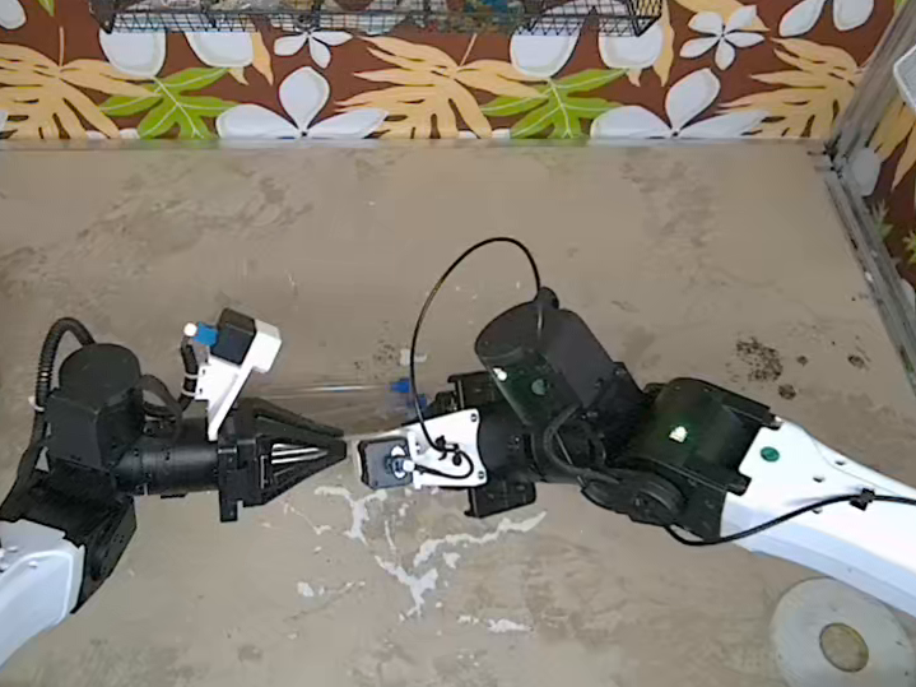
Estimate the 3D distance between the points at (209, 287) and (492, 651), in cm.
49.6
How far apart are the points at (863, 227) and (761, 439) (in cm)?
81.2
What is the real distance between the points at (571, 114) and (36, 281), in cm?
71.1
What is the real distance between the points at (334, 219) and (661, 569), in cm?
53.6
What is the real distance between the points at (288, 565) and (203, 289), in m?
0.339
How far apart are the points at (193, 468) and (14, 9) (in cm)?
66.2
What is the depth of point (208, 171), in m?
1.205
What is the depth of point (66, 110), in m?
1.233
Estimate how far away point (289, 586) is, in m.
0.874
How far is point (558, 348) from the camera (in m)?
0.548
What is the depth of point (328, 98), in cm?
121.8
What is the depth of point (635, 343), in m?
1.039
